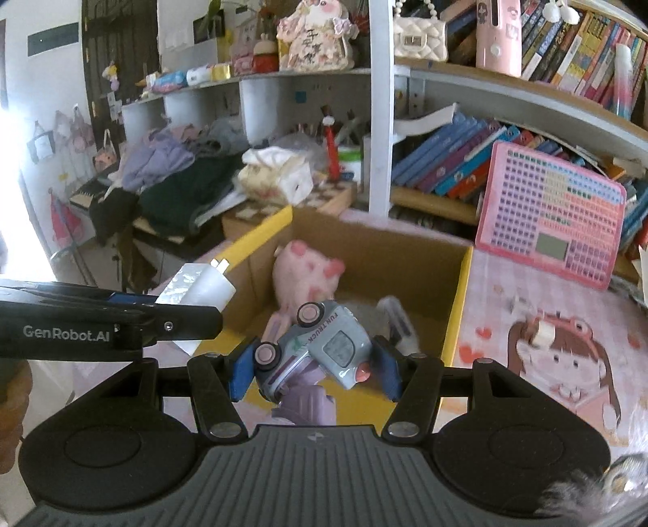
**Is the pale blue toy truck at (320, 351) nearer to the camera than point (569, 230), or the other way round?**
pale blue toy truck at (320, 351)

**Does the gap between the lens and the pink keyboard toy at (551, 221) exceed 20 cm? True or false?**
True

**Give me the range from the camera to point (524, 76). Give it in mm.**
386

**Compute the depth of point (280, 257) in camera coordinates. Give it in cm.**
38.0

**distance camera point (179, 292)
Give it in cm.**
17.8

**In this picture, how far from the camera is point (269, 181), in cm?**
53.1

